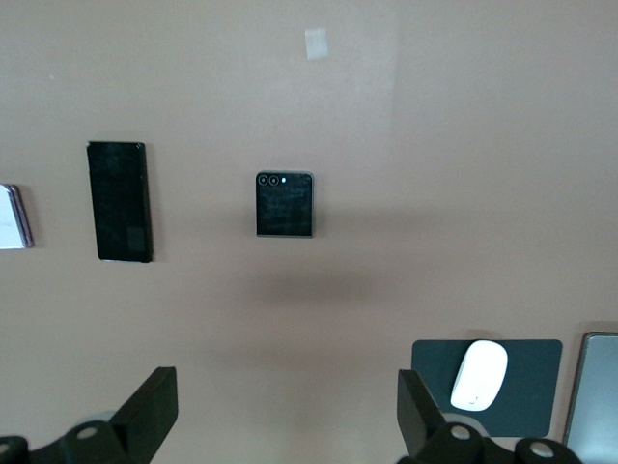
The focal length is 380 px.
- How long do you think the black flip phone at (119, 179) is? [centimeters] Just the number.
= 15.4
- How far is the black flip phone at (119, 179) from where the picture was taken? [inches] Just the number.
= 18.7
